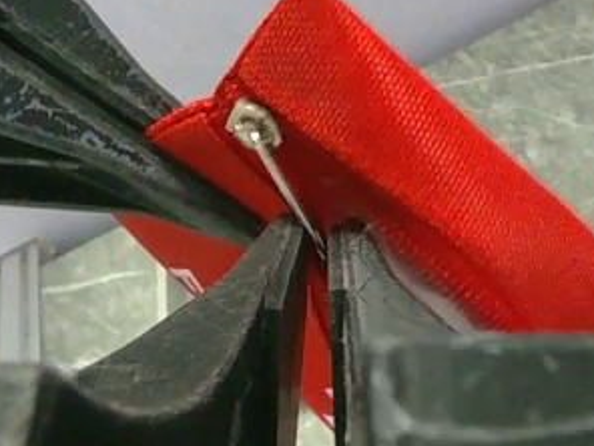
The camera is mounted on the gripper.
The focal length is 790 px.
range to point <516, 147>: 60.5 centimeters
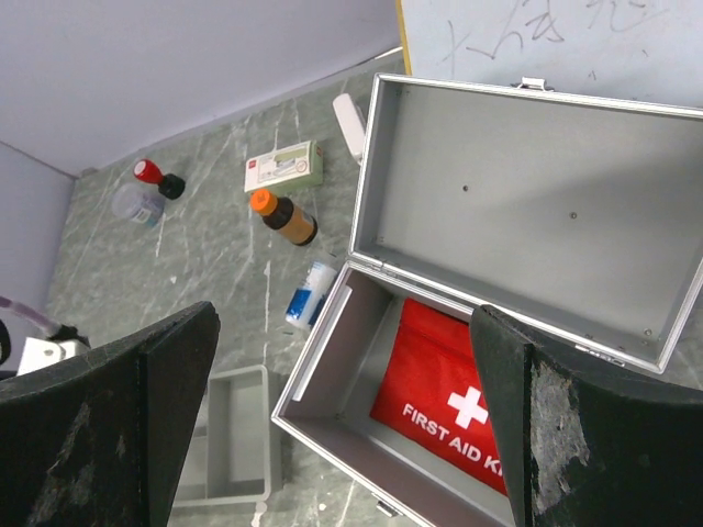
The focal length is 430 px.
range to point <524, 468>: 10.5 centimeters
